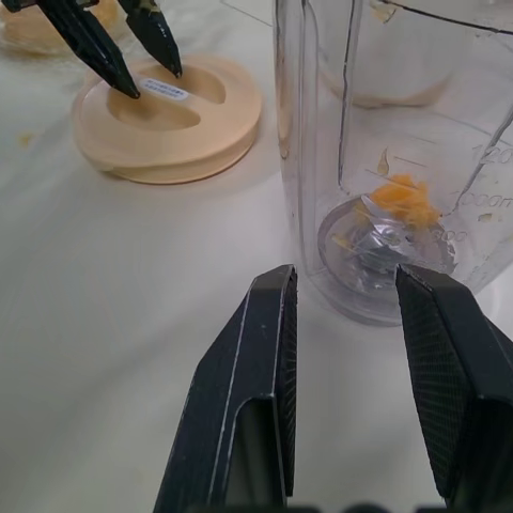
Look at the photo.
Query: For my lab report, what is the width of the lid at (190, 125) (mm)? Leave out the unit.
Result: 125
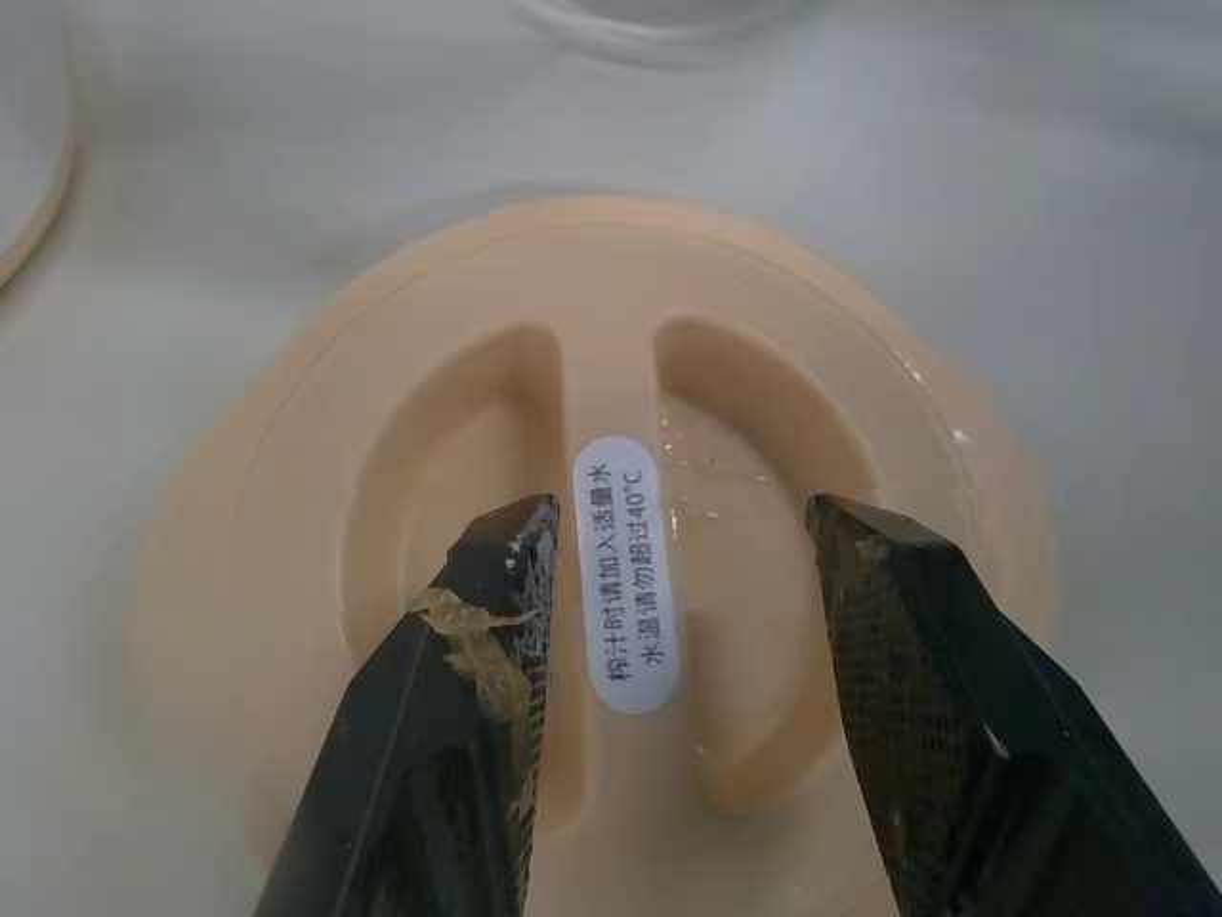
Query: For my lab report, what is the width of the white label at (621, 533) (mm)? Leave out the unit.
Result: 11
